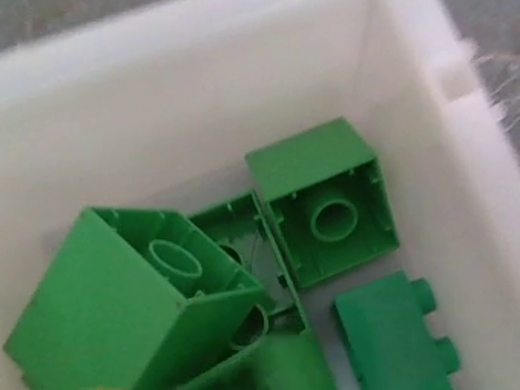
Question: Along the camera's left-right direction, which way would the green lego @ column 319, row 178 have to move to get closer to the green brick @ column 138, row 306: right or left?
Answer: left

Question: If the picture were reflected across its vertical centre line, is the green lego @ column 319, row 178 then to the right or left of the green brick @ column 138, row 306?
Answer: left

